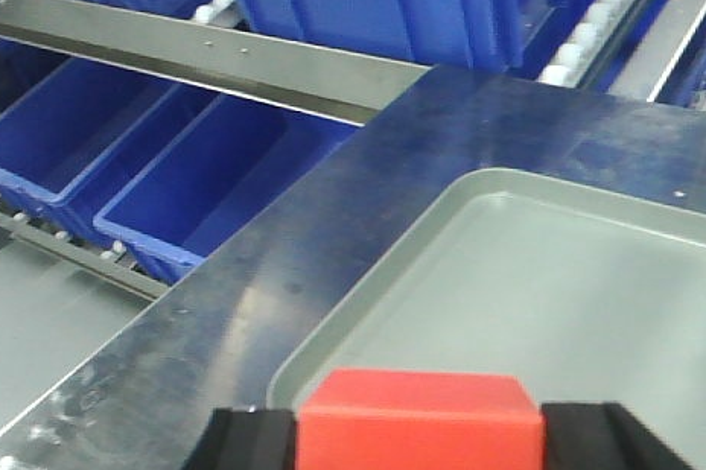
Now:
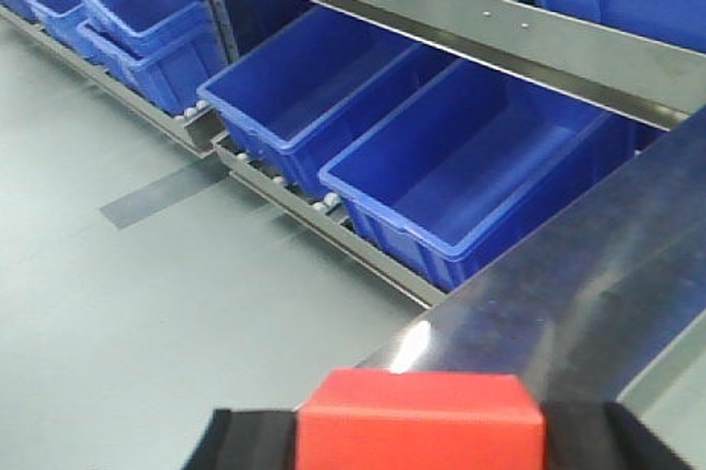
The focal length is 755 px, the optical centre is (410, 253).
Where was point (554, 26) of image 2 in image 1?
[269, 48]
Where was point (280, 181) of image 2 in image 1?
[63, 236]
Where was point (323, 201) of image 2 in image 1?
[111, 249]
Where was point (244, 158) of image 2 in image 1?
[21, 219]
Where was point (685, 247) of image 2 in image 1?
[359, 231]
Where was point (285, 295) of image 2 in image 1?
[89, 353]
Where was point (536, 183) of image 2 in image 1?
hidden
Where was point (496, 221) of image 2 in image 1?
hidden
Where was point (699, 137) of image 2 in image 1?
[379, 134]
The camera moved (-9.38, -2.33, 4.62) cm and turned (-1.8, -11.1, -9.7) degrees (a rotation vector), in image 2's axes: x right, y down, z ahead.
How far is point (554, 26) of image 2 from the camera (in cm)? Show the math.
Same point in image 1: (269, 48)
Lens distortion: small
Corrected for the turn = (269, 48) rotated by (1.8, 11.1, 9.7) degrees = (454, 17)
Shift in x = 454 - 554 = -100 px
Pixels from centre = 454 - 410 = 44 px
Depth = (focal length × move right - pixels from centre × move ahead) / shift = (755 × (-9.38) - 44 × 4.62) / (-100) = (-7081.9 - 203.28) / (-100) = -7285.18 / (-100) = 72.9 cm
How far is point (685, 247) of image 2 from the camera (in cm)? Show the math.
Same point in image 1: (359, 231)
Lens distortion: small
Corrected for the turn = (359, 231) rotated by (1.8, 11.1, 9.7) degrees = (512, 211)
Shift in x = 512 - 685 = -173 px
Pixels from centre = 512 - 410 = 102 px
Depth = (focal length × move right - pixels from centre × move ahead) / shift = (755 × (-9.38) - 102 × 4.62) / (-173) = (-7081.9 - 471.24) / (-173) = -7553.14 / (-173) = 43.7 cm
